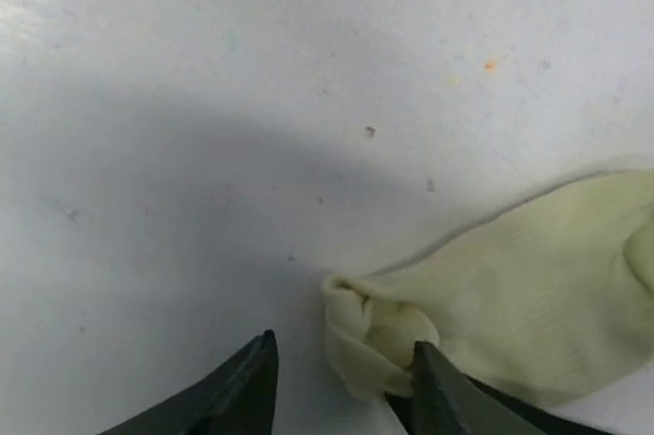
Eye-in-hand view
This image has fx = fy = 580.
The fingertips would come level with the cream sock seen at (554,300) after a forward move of 4 cm.
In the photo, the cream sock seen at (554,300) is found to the right of the gripper.
